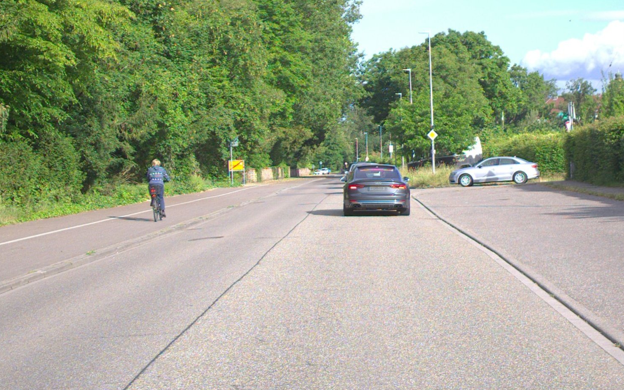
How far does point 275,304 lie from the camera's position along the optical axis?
15064 mm

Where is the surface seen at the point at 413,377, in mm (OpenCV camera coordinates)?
(699, 1254, 10003)

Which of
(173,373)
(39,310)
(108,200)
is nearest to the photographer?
(173,373)

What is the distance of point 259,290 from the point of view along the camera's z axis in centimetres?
1687

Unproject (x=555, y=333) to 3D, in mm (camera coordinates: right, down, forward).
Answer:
(2135, 1208, 12635)

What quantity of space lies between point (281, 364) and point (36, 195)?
31733 mm

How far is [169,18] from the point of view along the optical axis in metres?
67.2

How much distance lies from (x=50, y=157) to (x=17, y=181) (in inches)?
101

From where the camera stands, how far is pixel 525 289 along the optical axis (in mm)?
16807

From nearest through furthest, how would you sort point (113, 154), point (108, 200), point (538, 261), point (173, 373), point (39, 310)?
point (173, 373), point (39, 310), point (538, 261), point (108, 200), point (113, 154)

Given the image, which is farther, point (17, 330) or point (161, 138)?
point (161, 138)

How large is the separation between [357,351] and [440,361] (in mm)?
812

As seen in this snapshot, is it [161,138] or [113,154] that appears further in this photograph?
[161,138]

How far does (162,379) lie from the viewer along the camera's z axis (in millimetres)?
9905

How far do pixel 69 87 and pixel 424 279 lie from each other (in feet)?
93.9

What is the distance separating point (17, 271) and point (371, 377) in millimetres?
12532

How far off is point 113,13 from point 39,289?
94.5 ft

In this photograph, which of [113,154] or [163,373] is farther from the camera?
[113,154]

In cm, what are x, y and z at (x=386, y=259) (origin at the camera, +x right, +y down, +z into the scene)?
(113, 97, 2180)

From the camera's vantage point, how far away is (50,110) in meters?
44.5

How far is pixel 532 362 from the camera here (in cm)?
1082

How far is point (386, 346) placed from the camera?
11.6 m

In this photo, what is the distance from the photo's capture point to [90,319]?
567 inches
